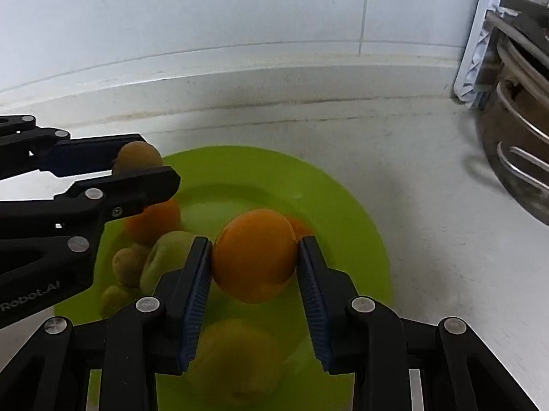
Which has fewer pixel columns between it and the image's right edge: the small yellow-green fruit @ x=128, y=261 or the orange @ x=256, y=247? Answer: the orange
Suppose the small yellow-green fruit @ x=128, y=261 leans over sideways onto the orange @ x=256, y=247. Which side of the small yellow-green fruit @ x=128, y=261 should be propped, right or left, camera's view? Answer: right
